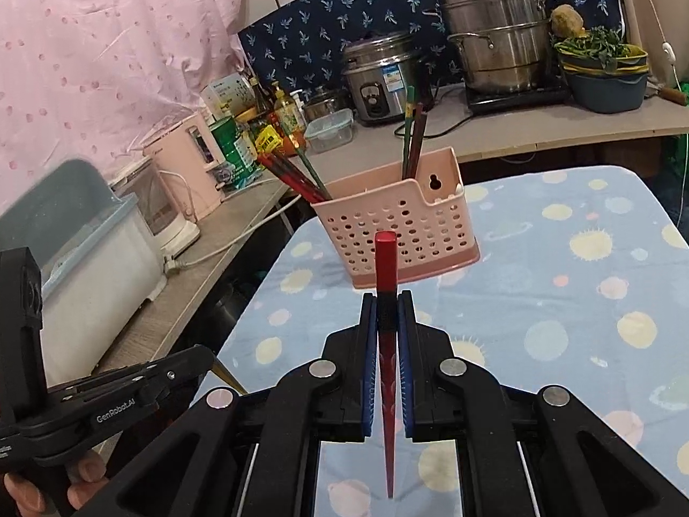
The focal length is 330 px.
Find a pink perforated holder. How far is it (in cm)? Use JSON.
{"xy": [429, 216], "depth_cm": 39.8}
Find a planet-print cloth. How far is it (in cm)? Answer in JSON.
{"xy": [587, 293], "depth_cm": 32.1}
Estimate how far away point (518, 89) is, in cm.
75.1
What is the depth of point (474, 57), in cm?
73.8
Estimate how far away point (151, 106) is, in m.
0.751
